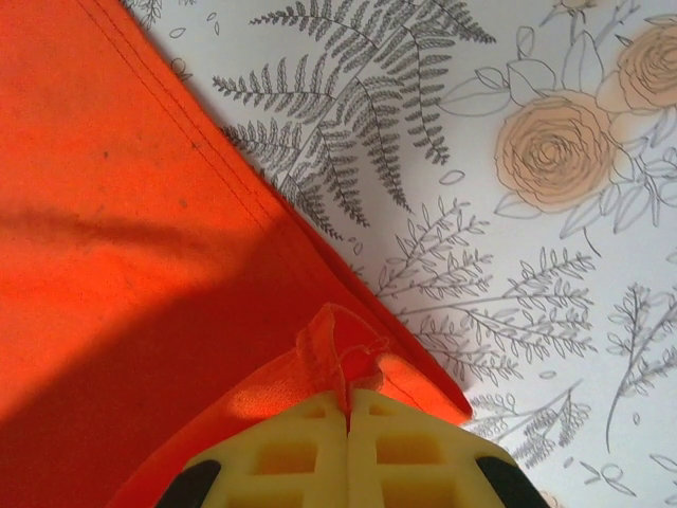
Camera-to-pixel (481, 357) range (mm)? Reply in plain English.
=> Somewhere near 163 mm.
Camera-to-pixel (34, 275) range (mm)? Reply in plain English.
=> Somewhere near 215 mm.
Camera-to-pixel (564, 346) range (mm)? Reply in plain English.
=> Somewhere near 155 mm.
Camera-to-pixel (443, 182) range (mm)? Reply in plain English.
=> Somewhere near 159 mm.
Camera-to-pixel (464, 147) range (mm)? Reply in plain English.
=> Somewhere near 155 mm.
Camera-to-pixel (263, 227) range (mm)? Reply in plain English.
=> Somewhere near 181 mm.
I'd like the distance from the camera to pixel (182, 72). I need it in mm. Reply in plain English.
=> I'd say 182 mm.
